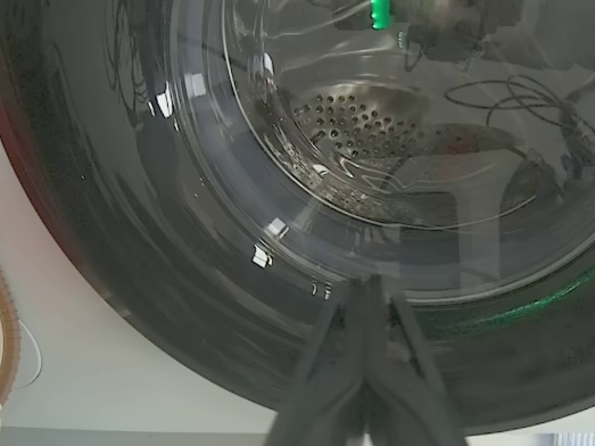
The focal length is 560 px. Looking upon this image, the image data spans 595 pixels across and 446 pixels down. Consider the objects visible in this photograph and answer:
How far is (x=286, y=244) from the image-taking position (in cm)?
37.9

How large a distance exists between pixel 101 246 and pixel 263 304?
10.3 cm

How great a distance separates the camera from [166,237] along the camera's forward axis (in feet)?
1.15

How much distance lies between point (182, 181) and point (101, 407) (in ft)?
0.85

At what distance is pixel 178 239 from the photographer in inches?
13.89

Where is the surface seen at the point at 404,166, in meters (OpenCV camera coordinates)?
(0.070, -0.037, 0.356)

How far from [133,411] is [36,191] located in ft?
0.77

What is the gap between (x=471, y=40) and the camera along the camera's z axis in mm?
309

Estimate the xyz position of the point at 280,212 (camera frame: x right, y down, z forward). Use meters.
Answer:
(-0.011, -0.007, 0.380)

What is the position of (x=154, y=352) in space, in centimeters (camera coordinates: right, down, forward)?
(-10.8, 9.9, 45.4)

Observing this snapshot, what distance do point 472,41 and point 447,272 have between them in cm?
14.9

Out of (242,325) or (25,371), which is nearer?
(242,325)

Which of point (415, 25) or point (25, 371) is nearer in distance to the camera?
point (415, 25)

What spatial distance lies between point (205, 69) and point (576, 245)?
0.806 feet

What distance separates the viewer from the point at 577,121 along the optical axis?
30.3 centimetres

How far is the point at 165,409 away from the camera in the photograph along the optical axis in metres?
0.49

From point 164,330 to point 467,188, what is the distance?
0.701 feet

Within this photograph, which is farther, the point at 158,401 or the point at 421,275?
the point at 158,401

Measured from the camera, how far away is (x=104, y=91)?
312 mm

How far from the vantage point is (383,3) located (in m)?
0.31

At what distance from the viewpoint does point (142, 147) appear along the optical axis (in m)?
0.33
